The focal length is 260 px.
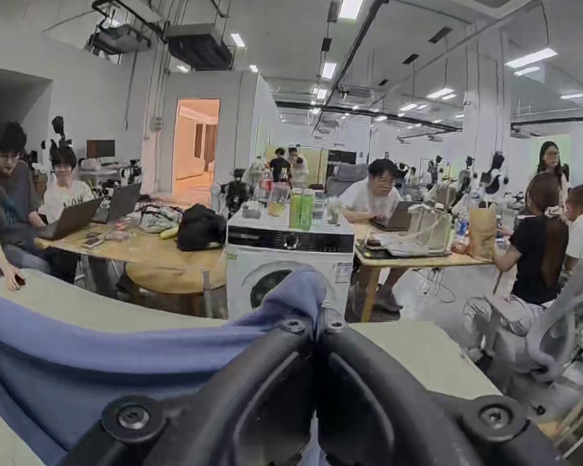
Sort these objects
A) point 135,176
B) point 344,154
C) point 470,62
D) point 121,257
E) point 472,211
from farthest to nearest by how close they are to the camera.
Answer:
point 344,154 > point 470,62 > point 135,176 > point 472,211 > point 121,257

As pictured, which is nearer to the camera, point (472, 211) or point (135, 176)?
point (472, 211)

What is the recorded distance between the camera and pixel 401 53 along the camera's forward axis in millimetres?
6543

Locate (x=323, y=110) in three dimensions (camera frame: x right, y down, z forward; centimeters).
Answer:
(97.4, -378.3, 742.9)

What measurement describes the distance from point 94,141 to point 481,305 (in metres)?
5.944

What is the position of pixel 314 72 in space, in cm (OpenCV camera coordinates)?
(67.4, -520.3, 735.2)

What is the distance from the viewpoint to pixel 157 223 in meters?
1.199

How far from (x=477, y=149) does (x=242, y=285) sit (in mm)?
6074

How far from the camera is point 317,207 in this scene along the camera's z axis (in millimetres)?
1152

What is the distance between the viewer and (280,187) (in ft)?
4.852

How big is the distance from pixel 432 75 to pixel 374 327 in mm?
8168

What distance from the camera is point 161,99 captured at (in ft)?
16.990

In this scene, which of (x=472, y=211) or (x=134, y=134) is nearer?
(x=472, y=211)

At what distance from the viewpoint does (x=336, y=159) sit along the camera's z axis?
285.44 inches

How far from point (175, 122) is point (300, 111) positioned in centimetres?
397.2

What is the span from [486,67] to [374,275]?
21.305ft

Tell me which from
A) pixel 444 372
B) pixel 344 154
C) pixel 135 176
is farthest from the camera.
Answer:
pixel 344 154

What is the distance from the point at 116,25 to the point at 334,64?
500.6cm

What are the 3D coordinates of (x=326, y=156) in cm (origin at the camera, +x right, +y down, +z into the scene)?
(101.0, -218.6, 718.9)

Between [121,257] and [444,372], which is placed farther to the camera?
[121,257]

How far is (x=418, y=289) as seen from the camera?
236.8 centimetres

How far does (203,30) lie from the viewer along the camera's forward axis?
365.0 cm

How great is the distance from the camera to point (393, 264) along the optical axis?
1.107m
